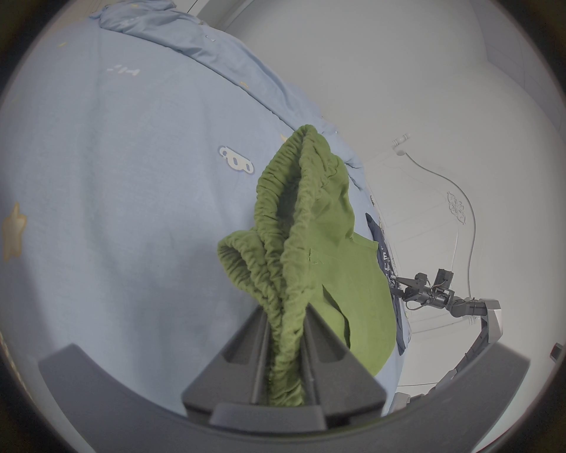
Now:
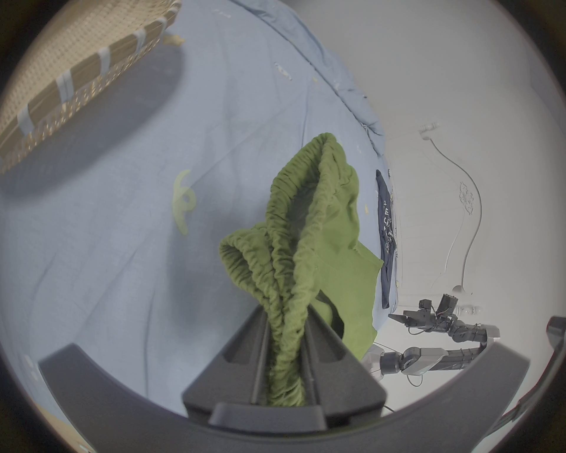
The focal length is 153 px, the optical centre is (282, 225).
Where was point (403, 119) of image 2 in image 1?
[373, 138]
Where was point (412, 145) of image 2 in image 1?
[389, 165]
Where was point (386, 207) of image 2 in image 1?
[383, 252]
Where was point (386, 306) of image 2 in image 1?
[403, 351]
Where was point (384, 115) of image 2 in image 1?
[352, 137]
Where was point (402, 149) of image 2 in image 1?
[380, 171]
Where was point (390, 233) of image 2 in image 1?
[392, 276]
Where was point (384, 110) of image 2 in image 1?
[351, 131]
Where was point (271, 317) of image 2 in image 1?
on the gripper
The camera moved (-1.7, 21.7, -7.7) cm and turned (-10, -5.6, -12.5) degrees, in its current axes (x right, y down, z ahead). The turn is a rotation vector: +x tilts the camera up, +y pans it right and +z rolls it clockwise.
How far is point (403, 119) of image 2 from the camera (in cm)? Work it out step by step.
Match in image 1: (373, 138)
Lens distortion: too large to triangulate
Depth by eye ≈ 101.0 cm
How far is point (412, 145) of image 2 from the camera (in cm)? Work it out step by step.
Match in image 1: (389, 165)
Lens distortion: too large to triangulate
Depth by eye ≈ 92.8 cm
